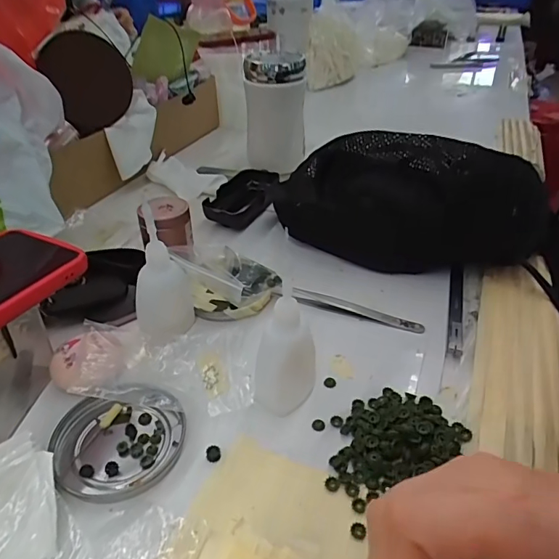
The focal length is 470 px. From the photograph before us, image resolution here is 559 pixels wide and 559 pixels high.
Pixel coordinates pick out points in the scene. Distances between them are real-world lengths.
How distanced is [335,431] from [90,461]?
15.2cm

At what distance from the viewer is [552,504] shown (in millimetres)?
170

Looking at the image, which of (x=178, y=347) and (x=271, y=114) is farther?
(x=271, y=114)

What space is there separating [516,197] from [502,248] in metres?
0.047

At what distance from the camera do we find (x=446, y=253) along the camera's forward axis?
419 mm

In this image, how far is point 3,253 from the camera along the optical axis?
0.476 meters

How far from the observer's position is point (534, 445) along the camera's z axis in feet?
0.928

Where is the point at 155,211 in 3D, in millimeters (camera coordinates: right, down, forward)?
(-109, -60, 411)

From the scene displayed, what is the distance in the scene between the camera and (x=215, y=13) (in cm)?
98.2

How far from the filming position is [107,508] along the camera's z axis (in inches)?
10.21

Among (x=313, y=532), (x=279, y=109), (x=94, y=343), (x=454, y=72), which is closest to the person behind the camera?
(x=313, y=532)

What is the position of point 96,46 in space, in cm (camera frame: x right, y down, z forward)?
(-19.4, -24.7, 49.5)

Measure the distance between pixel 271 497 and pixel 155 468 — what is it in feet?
0.236

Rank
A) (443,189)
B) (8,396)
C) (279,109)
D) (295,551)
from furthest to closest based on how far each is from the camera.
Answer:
(279,109) > (443,189) > (8,396) > (295,551)

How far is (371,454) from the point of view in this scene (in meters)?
0.275

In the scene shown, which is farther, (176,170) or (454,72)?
(454,72)

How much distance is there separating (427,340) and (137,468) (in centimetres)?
23.0

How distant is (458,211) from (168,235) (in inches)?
9.78

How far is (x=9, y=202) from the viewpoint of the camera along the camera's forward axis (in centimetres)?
41.5

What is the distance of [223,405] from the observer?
312mm

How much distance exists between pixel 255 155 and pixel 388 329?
363 millimetres

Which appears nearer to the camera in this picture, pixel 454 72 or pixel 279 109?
pixel 279 109

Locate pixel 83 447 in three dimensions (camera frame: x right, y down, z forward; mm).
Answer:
(-123, 105, 292)
